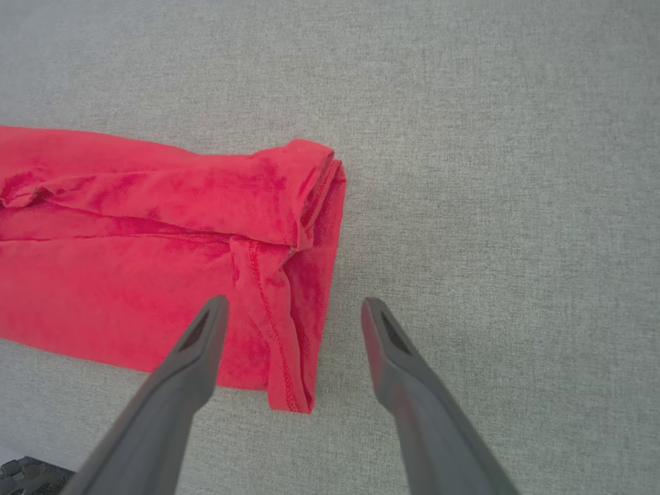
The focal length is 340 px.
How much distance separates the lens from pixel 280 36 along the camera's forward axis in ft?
0.80

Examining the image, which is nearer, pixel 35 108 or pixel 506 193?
pixel 506 193

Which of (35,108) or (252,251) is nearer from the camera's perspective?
(252,251)

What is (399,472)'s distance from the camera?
6.65 inches

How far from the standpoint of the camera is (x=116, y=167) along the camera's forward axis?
20.1 centimetres

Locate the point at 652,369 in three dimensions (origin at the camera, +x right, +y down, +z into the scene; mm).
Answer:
(151, 57, 171)

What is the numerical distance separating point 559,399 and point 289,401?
12.8 cm

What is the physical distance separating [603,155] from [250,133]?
0.664ft

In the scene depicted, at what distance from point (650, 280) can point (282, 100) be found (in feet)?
0.74

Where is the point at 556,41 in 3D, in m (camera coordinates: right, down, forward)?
(0.140, -0.128, 0.222)

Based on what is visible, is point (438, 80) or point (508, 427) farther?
point (438, 80)

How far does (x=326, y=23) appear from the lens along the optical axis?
0.24 meters

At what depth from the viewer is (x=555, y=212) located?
191 millimetres

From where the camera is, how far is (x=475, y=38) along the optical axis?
227mm

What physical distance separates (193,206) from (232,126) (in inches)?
3.18

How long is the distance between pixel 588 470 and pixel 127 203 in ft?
0.90

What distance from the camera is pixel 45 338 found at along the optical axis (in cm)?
19.5

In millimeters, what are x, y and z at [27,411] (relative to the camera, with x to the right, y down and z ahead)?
(-204, 112, 202)

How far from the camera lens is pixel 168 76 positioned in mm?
243

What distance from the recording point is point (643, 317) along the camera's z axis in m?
0.18

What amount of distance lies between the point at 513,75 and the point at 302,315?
192mm
